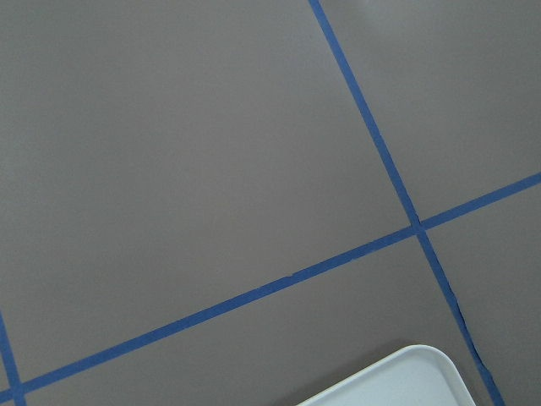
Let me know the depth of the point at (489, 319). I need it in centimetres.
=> 36.9
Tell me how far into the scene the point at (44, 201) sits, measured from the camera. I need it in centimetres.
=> 38.2
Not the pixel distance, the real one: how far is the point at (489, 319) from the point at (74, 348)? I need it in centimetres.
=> 38.6
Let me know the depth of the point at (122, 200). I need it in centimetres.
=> 38.3
